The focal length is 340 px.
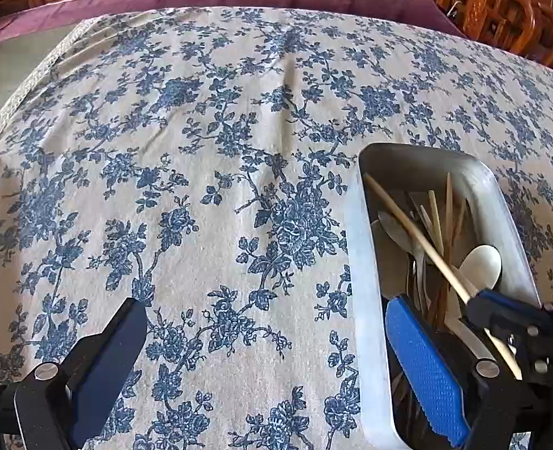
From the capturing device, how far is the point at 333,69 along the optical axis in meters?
0.40

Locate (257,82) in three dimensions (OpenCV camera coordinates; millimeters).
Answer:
(-21, -164, 367)

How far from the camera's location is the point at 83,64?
38.7 cm

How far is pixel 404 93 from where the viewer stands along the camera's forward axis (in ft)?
1.25

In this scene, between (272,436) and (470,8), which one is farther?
(470,8)

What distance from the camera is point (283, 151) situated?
305 millimetres

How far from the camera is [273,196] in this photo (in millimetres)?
274

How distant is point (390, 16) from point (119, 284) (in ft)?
3.28

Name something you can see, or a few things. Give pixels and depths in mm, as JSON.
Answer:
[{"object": "tray", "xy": [356, 275], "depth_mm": 219}, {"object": "tablecloth", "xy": [185, 137], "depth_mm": 307}]

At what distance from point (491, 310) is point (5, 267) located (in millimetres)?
350

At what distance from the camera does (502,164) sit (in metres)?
0.32

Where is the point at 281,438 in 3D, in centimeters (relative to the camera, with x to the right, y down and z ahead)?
(0.4, 12.7, 17.4)

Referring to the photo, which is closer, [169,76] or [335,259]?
[335,259]

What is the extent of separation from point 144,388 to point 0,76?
54.7cm

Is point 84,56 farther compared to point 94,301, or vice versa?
point 84,56

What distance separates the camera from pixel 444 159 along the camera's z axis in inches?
9.74

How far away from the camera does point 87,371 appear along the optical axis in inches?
2.84

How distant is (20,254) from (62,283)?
5.6 centimetres
